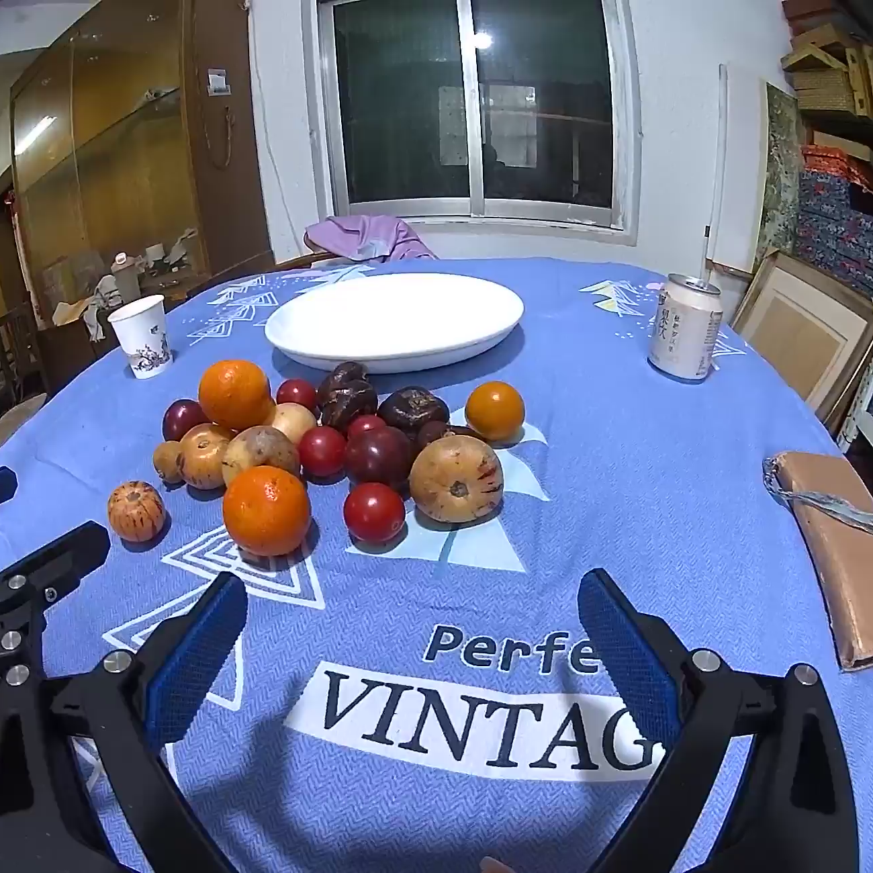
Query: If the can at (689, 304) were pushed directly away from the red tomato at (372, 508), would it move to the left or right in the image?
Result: Right
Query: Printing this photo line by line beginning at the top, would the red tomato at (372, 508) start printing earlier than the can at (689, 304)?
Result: No
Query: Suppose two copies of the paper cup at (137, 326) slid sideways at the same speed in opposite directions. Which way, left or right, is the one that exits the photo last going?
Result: Right
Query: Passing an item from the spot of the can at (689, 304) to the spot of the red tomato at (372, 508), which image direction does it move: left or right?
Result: Left
